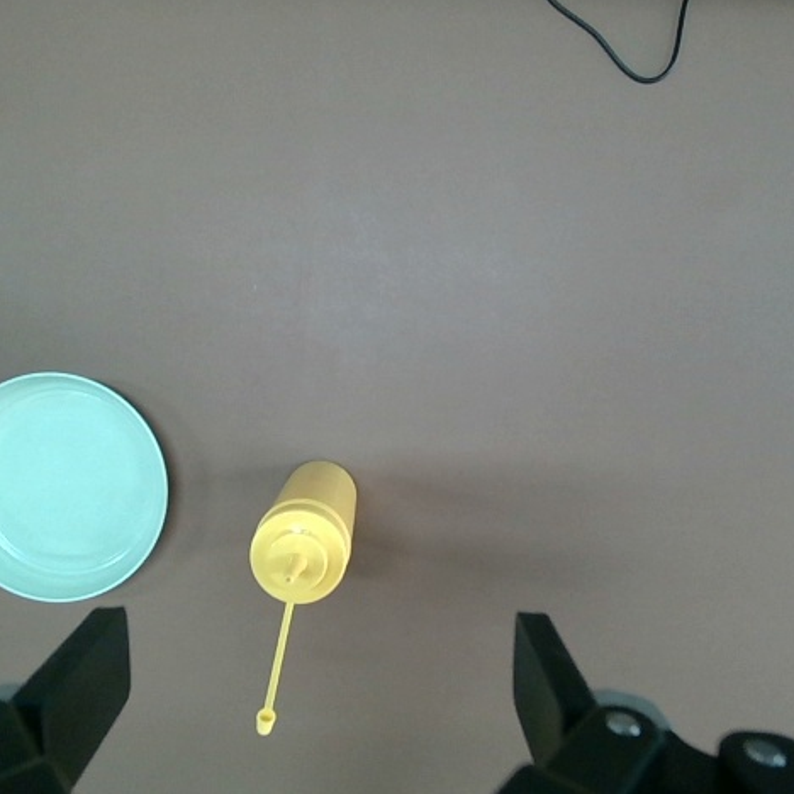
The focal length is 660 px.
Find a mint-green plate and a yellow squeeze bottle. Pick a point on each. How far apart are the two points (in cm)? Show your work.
Mint-green plate: pixel (51, 467), depth ≈ 57.5 cm
Yellow squeeze bottle: pixel (301, 548), depth ≈ 39.7 cm
Gap in the image plane ≈ 24.0 cm
Depth gap = 57.5 - 39.7 = 17.8 cm
Straight-line distance = √(gap in the image plane² + depth gap²) = √(24.0² + 17.8²) = 29.9 cm
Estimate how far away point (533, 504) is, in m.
0.56
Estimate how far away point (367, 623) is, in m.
0.58
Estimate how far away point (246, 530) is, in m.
0.58
